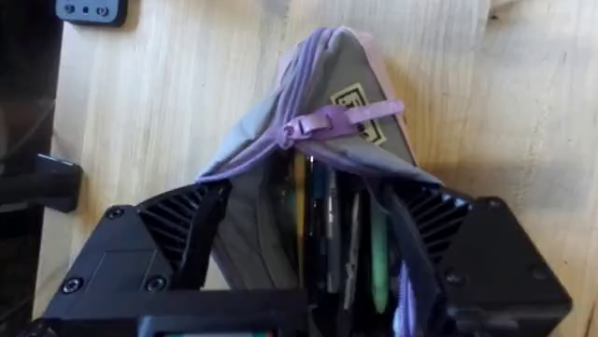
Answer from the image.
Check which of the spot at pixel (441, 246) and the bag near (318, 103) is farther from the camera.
bag near (318, 103)

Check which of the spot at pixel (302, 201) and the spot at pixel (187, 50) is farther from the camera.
spot at pixel (187, 50)

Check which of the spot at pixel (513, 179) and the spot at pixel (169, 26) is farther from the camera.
spot at pixel (169, 26)

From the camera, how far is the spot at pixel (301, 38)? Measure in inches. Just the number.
10.2

